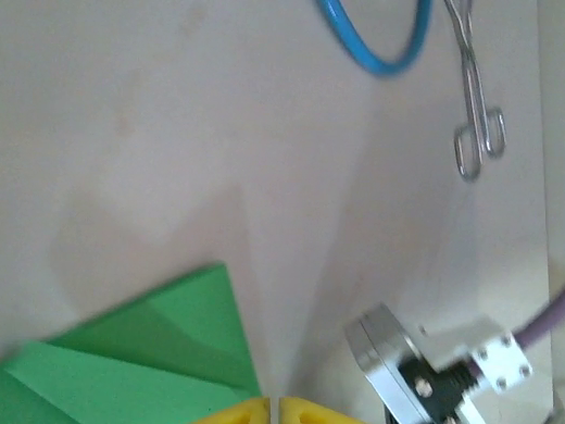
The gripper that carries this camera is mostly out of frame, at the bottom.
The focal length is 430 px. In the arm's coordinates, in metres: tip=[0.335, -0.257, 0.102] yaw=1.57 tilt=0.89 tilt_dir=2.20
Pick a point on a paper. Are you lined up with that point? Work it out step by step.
Paper: at (127, 371)
Going straight down, the gripper lands at: (109, 363)
Offset right in the picture ≈ 0.007 m
Offset up in the picture ≈ -0.004 m
Picture right, in the arm's axes = (cos(yaw), sin(yaw)) = (cos(1.57), sin(1.57)) = (0.001, 1.000)
Picture up, in the arm's axes = (-sin(yaw), cos(yaw)) = (-1.000, 0.001)
Move = offset right × picture right + offset up × picture up = 0.007 × (0.001, 1.000) + (-0.004) × (-1.000, 0.001) = (0.004, 0.007) m
Goal = tip + move = (0.335, -0.257) + (0.004, 0.007) = (0.339, -0.250) m
Length of the move = √(0.004² + 0.007²) = 0.008 m
Lined up (within 0.02 m)? 0.008 < 0.02, so yes
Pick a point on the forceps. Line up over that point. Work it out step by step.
Forceps: at (474, 121)
Going straight down, the gripper lands at: (109, 363)
Offset right in the picture ≈ 0.320 m
Offset up in the picture ≈ 0.162 m
Picture right, in the arm's axes = (cos(yaw), sin(yaw)) = (cos(1.57), sin(1.57)) = (0.001, 1.000)
Picture up, in the arm's axes = (-sin(yaw), cos(yaw)) = (-1.000, 0.001)
Move = offset right × picture right + offset up × picture up = 0.320 × (0.001, 1.000) + 0.162 × (-1.000, 0.001) = (-0.162, 0.320) m
Goal = tip + move = (0.335, -0.257) + (-0.162, 0.320) = (0.173, 0.063) m
Length of the move = √((-0.162)² + 0.320²) = 0.359 m
Lined up before moving (within 0.02 m)? 0.359 ≥ 0.02, so no
